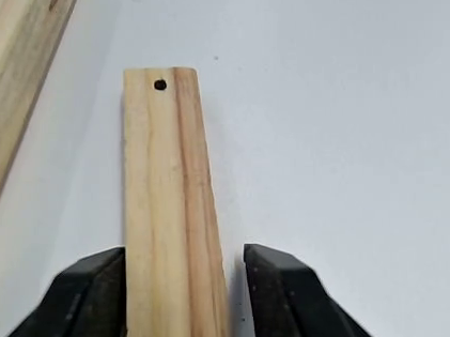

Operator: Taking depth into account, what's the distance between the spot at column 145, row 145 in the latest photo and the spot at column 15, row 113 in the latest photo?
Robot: 4.6 cm
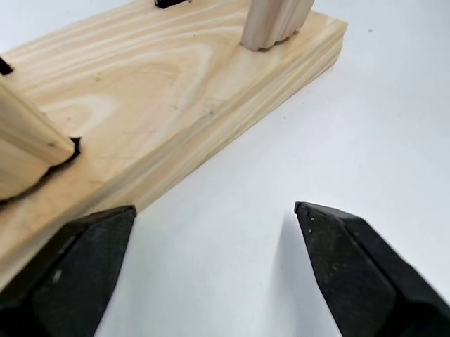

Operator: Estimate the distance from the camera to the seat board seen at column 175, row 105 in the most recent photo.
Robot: 11.0 cm
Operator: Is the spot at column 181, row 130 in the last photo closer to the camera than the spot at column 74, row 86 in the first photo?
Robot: yes
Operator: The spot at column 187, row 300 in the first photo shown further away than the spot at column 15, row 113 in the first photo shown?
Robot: no
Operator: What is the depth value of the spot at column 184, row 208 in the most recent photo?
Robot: 11.7 cm
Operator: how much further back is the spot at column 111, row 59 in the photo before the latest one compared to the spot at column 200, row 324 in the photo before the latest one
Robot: 6.1 cm
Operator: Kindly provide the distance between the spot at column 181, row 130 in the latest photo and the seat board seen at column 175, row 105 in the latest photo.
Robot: 1.8 cm
